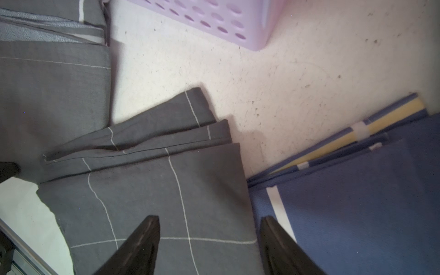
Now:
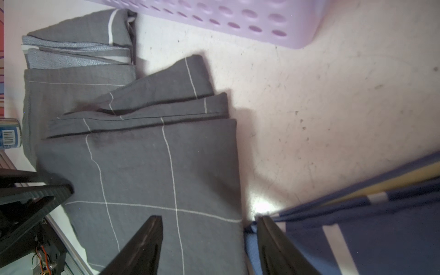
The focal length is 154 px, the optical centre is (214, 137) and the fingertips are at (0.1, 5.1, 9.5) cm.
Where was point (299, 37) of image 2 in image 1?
[255, 42]
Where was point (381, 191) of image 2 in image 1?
[305, 161]
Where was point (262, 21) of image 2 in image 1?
[227, 24]
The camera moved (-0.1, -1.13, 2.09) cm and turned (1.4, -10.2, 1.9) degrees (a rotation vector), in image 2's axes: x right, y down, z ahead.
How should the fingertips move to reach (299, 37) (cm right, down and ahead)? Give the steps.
In image 1: (255, 42)
Lens distortion: small
Without the rotation = (255, 42) rotated by (-1.4, 10.2, -1.9) degrees = (282, 39)
Parallax in x = 282 - 299 = -17 px
Pixels from centre = 282 - 214 = 68 px
Depth = (focal length * move right - pixels from centre * move ahead) / parallax = (154 * (-0.1) - 68 * 2.09) / (-17) = (-15.4 - 142.12) / (-17) = -157.52 / (-17) = 9.3 cm
Right of the camera ≈ 5.1 cm
Down from the camera ≈ -5.6 cm
Offset = (right, down, depth) - fingertips = (5.1, -5.6, 9.3) - (0.1, 5.1, 9.5) = (5.0, -10.7, -0.2) cm
Between the fingers? no
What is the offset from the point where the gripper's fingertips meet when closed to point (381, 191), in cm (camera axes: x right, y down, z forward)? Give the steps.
In image 1: (305, 161)
Lens distortion: small
Without the rotation = (305, 161) rotated by (-1.4, 10.2, -1.9) degrees = (348, 164)
Parallax in x = 348 - 381 = -33 px
Pixels from centre = 348 - 214 = 134 px
Depth = (focal length * move right - pixels from centre * move ahead) / parallax = (154 * (-0.1) - 134 * 2.09) / (-33) = (-15.4 - 280.06) / (-33) = -295.46 / (-33) = 9.0 cm
Right of the camera ≈ 9.8 cm
Down from the camera ≈ 2.9 cm
Offset = (right, down, depth) - fingertips = (9.8, 2.9, 9.0) - (0.1, 5.1, 9.5) = (9.7, -2.2, -0.5) cm
Between the fingers? no
